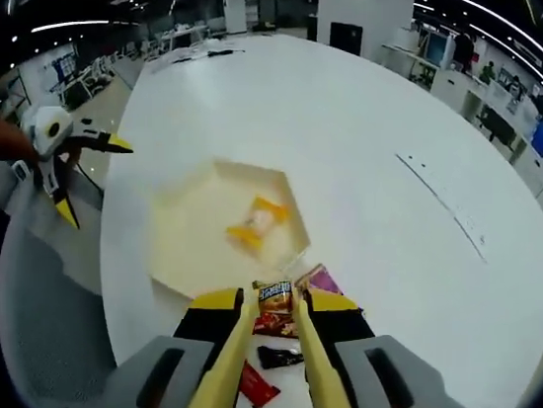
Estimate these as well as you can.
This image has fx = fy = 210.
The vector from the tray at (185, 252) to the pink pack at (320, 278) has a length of 17 cm.
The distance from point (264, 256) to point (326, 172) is 18 cm.
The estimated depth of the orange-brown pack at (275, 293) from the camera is 12 cm.
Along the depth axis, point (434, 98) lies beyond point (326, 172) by 27 cm.
